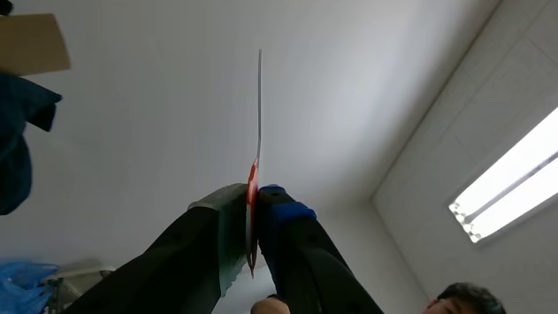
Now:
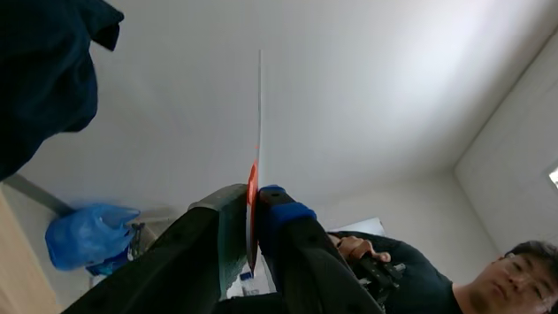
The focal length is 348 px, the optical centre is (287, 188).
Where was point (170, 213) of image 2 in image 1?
[96, 264]
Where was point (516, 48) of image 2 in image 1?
[416, 100]
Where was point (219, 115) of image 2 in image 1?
[150, 165]
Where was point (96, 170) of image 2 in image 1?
[7, 227]
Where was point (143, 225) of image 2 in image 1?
[62, 280]
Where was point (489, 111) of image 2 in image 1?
[398, 150]
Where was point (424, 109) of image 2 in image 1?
[345, 151]
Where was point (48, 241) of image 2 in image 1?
out of view
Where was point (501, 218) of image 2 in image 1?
[415, 243]
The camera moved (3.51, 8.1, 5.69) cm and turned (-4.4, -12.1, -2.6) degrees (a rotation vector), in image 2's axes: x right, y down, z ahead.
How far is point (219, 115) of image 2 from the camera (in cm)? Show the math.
In image 1: (150, 165)
Lens distortion: small
Corrected for the turn = (150, 165) rotated by (4.4, 12.1, 2.6) degrees = (230, 136)
Shift in y = 136 - 115 = 21 px
Pixels from centre = 136 - 188 = -52 px
Depth = (focal length * move down - pixels from centre * move ahead) / shift = (348 * 8.1 - (-52) * 5.69) / 21 = (2818.8 - (-295.88)) / 21 = 3114.68 / 21 = 148.3 cm
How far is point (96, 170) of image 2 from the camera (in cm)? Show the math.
In image 1: (7, 227)
Lens distortion: too large to triangulate
Depth by eye ≈ 156.2 cm
